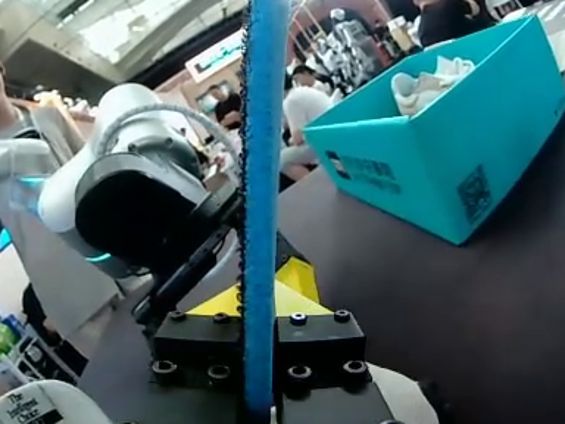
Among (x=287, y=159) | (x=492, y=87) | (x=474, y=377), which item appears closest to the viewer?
(x=474, y=377)

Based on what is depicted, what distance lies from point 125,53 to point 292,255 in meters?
7.551

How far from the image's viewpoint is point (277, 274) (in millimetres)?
163

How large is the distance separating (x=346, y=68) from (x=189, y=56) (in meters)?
3.813

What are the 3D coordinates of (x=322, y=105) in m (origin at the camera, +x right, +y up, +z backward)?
(0.306, 0.776, -2.172)

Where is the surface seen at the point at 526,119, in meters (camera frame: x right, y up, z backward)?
(0.280, 0.090, -0.260)

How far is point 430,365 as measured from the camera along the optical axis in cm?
19.3

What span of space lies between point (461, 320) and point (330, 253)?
9.16 inches

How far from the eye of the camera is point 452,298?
0.233 metres

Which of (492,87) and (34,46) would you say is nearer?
(492,87)

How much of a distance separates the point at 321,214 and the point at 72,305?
2.543ft

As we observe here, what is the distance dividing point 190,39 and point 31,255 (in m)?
6.845

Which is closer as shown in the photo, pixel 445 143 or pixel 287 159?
pixel 445 143

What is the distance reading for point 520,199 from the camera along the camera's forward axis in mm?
257

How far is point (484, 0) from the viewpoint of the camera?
249.7 cm

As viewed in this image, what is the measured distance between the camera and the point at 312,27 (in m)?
5.463

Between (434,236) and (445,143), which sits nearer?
(445,143)

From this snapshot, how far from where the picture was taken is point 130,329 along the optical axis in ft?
1.884

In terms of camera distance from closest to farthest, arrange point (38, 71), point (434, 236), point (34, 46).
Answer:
point (434, 236), point (34, 46), point (38, 71)

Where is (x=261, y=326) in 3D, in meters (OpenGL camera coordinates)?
(-0.004, -0.025, -0.064)

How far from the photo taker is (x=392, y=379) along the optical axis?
114mm

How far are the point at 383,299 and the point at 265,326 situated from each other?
25.5cm

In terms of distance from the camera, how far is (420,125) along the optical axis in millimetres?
232
